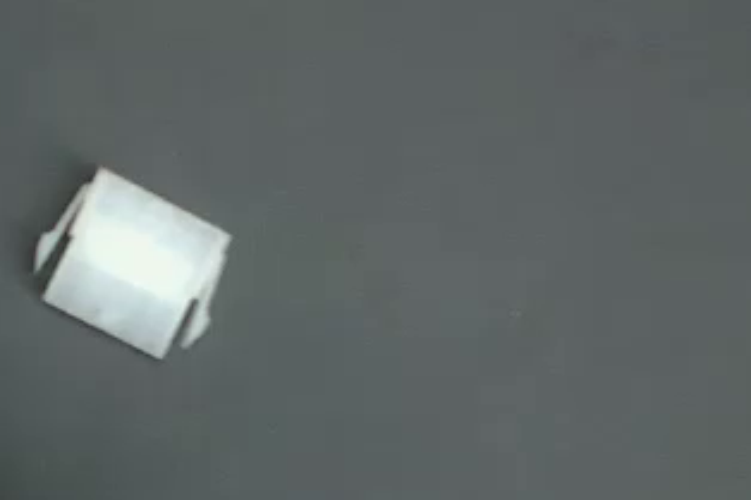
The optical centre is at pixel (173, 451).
Query: From the gripper camera's point of view, where exactly is the white terminal? Please answer with x, y, z in centimeters using the axes x right, y down, z forward.
Result: -0.5, -3.2, 24.4
